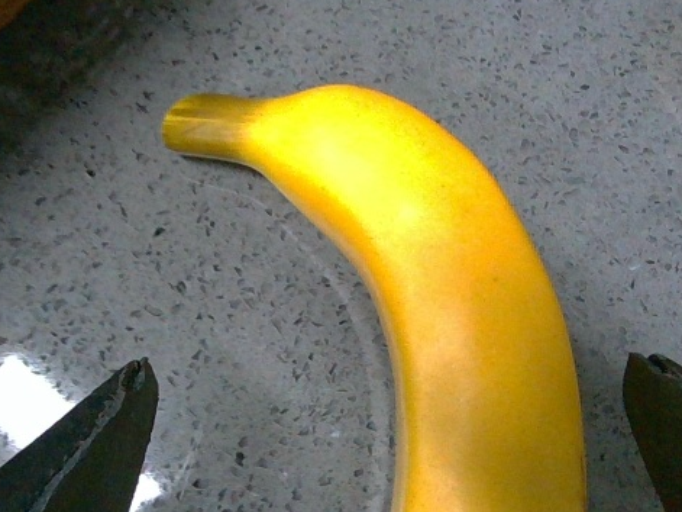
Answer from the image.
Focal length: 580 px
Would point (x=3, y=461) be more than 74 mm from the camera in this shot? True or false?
True.
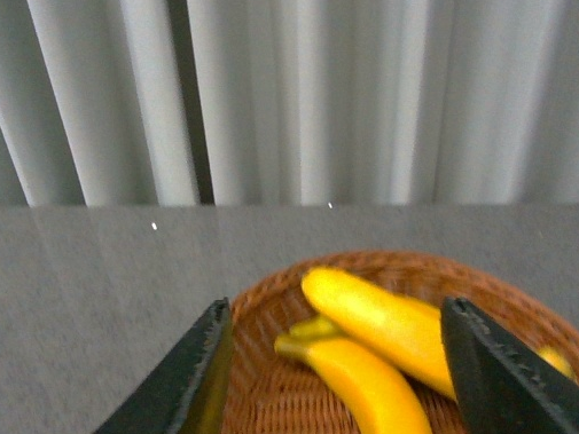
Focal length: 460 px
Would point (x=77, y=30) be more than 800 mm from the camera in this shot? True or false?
False.
